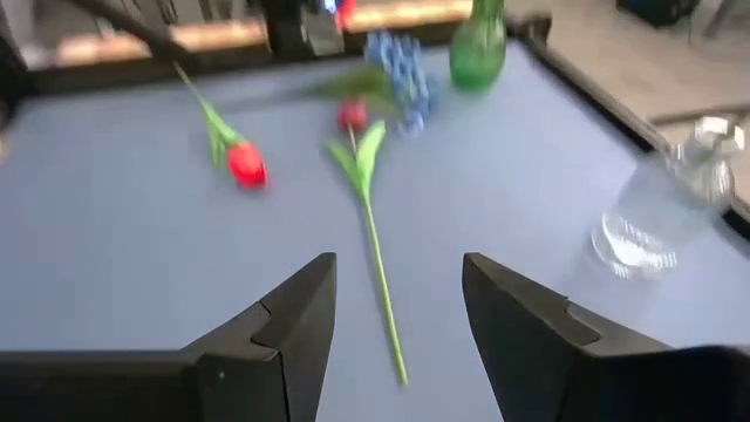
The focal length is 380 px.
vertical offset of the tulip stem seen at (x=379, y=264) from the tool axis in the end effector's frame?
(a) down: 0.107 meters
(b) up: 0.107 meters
a
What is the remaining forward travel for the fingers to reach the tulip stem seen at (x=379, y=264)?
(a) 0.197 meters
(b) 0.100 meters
a
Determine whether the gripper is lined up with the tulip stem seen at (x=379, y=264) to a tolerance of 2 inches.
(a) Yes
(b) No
b
